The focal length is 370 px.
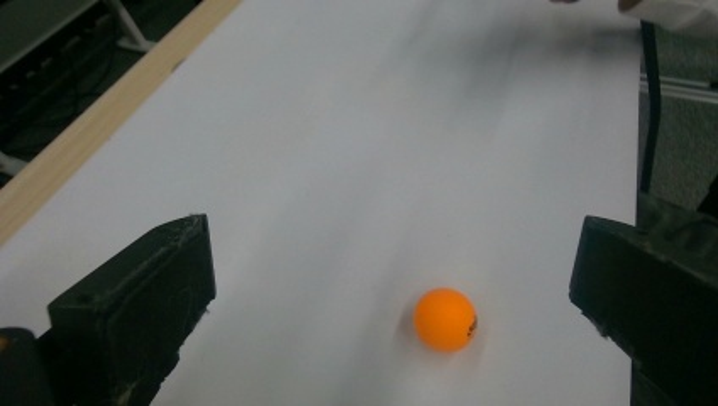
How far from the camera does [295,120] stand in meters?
0.39

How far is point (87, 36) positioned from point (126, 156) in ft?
6.92

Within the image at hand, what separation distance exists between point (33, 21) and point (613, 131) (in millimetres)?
1980

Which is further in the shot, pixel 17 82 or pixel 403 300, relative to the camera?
pixel 17 82

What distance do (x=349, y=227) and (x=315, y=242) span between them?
0.102 feet

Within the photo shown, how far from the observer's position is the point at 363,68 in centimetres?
42.3

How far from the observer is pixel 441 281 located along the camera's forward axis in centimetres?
27.7

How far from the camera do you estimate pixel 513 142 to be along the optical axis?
1.123 ft

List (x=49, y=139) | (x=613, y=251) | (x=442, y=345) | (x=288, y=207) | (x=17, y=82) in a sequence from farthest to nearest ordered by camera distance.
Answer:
1. (x=17, y=82)
2. (x=49, y=139)
3. (x=288, y=207)
4. (x=442, y=345)
5. (x=613, y=251)

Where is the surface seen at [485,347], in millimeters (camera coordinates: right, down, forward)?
(86, 98, 249)

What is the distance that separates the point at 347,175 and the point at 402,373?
6.85 inches

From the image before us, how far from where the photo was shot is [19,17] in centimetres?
139.3

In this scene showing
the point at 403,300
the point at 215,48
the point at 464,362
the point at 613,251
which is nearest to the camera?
the point at 613,251

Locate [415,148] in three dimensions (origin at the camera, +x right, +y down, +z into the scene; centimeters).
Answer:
(5.4, -5.3, 35.1)

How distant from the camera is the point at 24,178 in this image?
40.6 centimetres

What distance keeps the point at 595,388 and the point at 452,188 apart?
172 mm

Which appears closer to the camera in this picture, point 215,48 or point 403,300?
point 403,300

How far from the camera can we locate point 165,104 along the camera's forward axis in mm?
426

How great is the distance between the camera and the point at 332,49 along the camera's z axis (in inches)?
17.68

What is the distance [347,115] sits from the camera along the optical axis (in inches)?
15.11

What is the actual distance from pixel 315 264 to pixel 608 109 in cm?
31.5

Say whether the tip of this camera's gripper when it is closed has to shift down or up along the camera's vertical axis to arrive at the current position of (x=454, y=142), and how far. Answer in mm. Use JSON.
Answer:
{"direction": "up", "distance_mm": 65}

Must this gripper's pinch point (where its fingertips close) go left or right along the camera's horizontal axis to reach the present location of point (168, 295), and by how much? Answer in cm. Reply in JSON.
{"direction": "left", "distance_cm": 4.5}

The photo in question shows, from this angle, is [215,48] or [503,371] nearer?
[503,371]

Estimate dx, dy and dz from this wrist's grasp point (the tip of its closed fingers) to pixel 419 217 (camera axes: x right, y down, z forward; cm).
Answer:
(4.1, 0.4, 19.6)

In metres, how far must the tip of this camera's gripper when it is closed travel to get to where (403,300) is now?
0.17

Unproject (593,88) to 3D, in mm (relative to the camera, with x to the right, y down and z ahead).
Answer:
(237, -116, 369)
